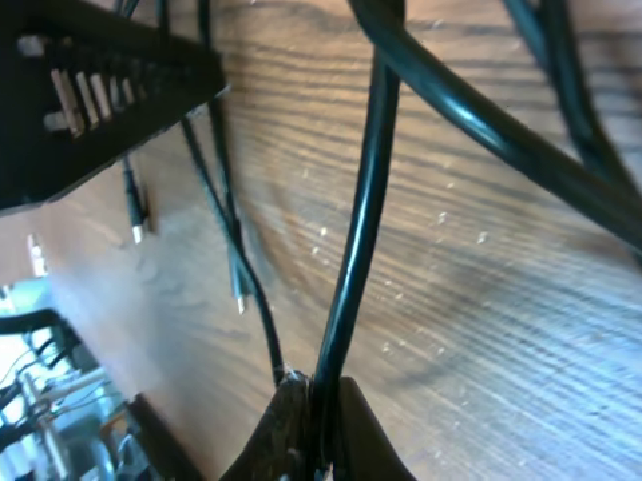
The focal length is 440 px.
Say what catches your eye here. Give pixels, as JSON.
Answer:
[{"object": "cable strand", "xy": [356, 227]}]

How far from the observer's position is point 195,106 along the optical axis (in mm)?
168

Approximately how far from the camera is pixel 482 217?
114mm

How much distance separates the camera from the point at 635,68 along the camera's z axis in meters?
0.081

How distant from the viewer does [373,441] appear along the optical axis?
0.213 ft

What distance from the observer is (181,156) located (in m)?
0.236

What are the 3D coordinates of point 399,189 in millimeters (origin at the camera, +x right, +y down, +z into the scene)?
(24, -16, 132)

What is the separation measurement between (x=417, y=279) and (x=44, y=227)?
638 mm

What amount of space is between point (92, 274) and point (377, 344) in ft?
1.349

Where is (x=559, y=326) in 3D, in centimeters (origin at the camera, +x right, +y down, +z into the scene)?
(6.0, 2.2, 10.6)

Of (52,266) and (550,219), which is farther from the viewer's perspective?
(52,266)

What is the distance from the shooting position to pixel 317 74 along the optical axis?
5.65 inches

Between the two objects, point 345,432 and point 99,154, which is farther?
point 99,154

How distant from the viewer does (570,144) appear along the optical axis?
0.306 feet

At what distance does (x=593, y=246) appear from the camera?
0.313ft

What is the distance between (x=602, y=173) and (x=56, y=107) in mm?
149

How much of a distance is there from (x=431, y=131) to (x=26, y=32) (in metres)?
0.121

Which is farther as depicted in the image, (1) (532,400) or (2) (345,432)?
(1) (532,400)
